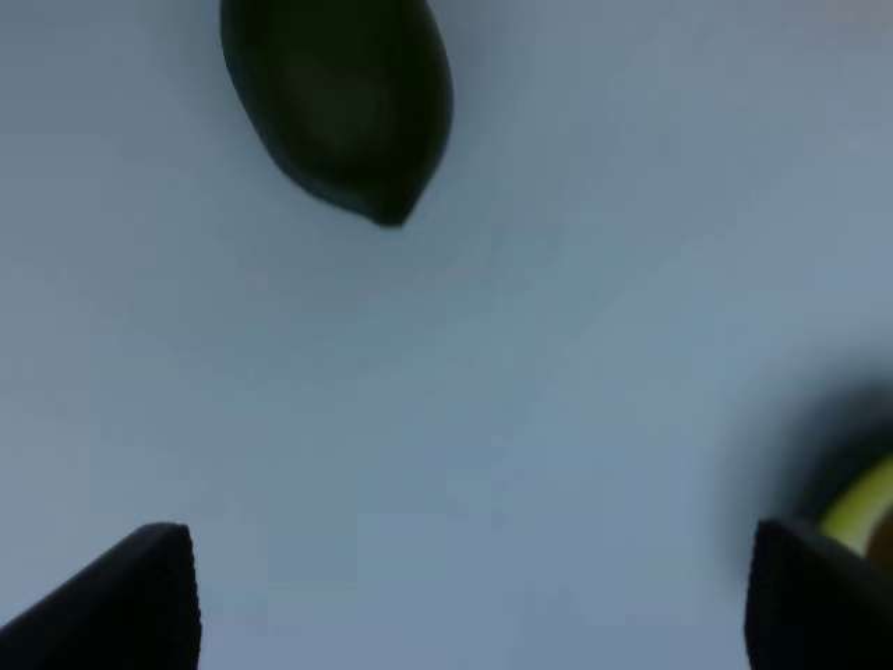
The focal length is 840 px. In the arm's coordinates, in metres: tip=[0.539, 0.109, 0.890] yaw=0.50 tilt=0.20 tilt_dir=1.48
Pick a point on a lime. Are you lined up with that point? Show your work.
Lime: pixel (335, 103)
Where the gripper would land: (406, 311)
Offset right in the image ≈ -0.021 m
Offset up in the image ≈ 0.066 m
Image right, in the arm's axes = (cos(yaw), sin(yaw)) = (cos(0.50), sin(0.50)) = (0.878, 0.479)
Image up, in the arm's axes = (-sin(yaw), cos(yaw)) = (-0.479, 0.878)
Move = offset right * image right + offset up * image up = -0.021 * (0.878, 0.479) + 0.066 * (-0.479, 0.878) = (-0.050, 0.048) m
Goal = tip + move = (0.539, 0.109) + (-0.050, 0.048) = (0.489, 0.157) m
Length of the move = sqrt((-0.050)^2 + 0.048^2) = 0.069 m
Lined up (within 0.02 m)? 0.069 >= 0.02, so no
